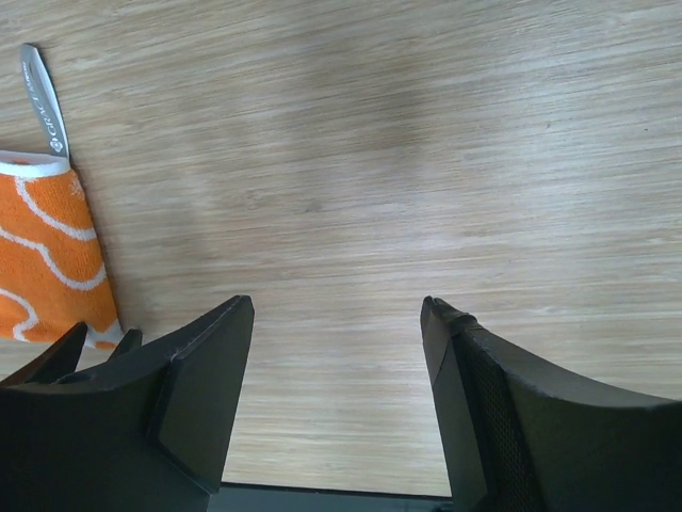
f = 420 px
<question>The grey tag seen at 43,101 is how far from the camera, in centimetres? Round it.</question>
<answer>The depth is 22 cm.</answer>
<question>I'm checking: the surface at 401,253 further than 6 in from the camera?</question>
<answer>Yep</answer>
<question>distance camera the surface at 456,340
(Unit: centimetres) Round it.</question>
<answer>Somewhere near 11 cm.</answer>
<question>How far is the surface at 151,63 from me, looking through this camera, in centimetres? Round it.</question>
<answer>20 cm, roughly.</answer>
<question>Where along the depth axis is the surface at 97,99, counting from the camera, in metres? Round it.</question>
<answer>The camera is 0.21 m from the surface at 97,99.</answer>
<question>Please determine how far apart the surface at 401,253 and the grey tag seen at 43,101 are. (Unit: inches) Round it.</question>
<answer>They're about 8 in apart.</answer>
